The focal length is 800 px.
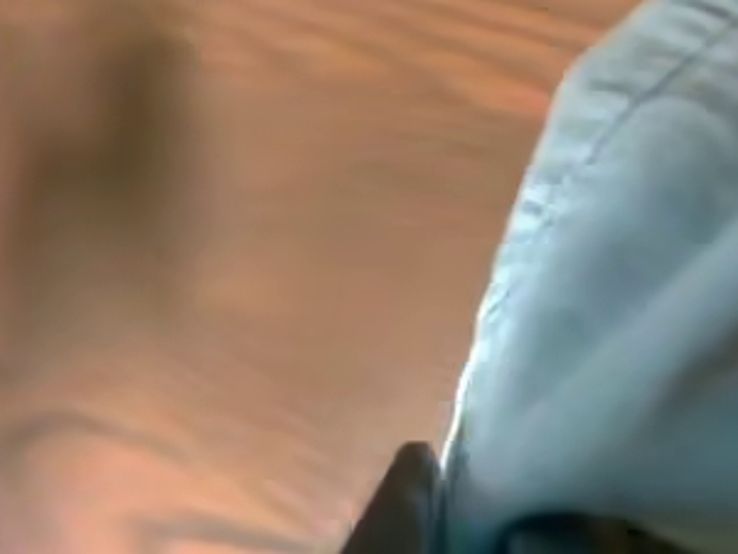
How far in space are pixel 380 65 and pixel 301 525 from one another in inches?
7.74

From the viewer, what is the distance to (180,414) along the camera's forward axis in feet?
1.262

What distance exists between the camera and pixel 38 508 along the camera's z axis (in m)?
0.432

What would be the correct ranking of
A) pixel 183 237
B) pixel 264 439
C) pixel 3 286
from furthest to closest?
pixel 3 286 > pixel 183 237 > pixel 264 439

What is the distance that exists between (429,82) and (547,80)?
5.5 centimetres

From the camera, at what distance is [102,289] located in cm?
43.5

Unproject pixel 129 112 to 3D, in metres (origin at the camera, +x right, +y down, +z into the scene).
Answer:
(-0.130, -0.091, 0.451)

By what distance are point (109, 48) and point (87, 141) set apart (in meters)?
0.057

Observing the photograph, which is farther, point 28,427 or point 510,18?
point 28,427

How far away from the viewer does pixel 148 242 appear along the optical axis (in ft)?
1.380

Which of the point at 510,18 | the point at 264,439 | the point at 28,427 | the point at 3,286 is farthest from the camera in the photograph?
the point at 3,286

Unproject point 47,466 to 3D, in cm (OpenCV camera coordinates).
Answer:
(-16.0, 9.5, 43.4)

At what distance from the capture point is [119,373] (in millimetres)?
415

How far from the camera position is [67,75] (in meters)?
0.491

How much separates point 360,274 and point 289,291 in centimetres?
3.9

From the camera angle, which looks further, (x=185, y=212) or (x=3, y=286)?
(x=3, y=286)

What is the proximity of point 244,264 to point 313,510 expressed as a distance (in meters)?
0.115

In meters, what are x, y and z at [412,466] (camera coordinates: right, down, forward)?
(0.005, 0.020, 0.086)

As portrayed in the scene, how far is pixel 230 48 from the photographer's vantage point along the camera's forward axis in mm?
412

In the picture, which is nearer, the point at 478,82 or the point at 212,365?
the point at 478,82

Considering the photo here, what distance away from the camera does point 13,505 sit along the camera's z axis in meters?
0.444

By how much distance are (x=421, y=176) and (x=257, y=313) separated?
3.92 inches

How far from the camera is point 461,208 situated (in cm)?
31.5
